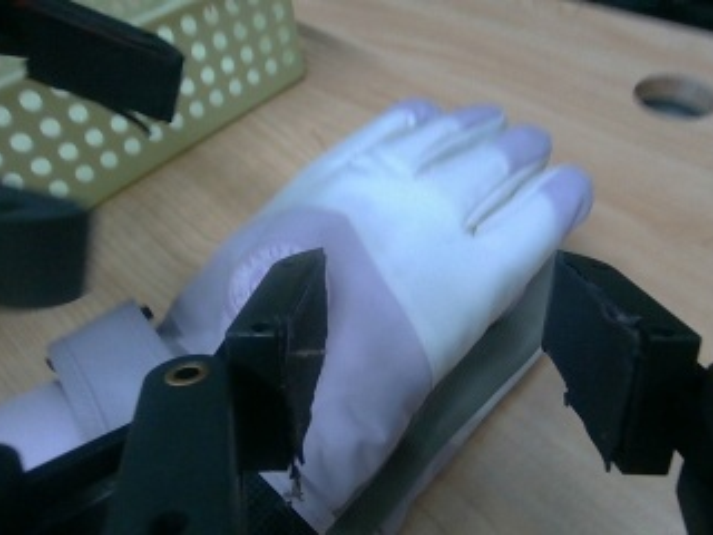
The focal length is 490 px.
point [531, 482] distance from viewpoint - 17cm
point [56, 92] vs point [502, 406] closest - Point [502, 406]
point [7, 375] vs point [284, 32] nearer - Point [7, 375]
point [174, 275] depth estimate - 25cm
point [56, 92] distance from point [284, 32] - 14cm
camera-to-point [540, 197] distance - 16cm
